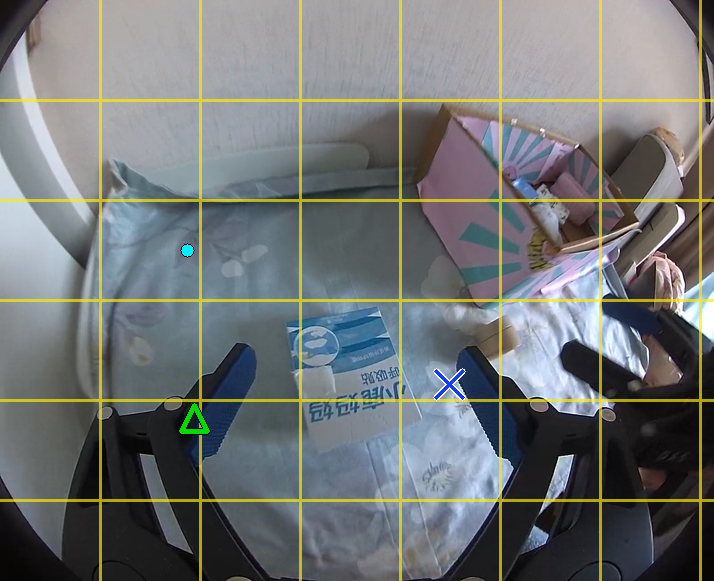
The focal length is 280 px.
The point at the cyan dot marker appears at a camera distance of 8.3 in.
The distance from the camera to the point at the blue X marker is 8.5 in.
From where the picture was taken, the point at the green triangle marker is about 2.8 in away.
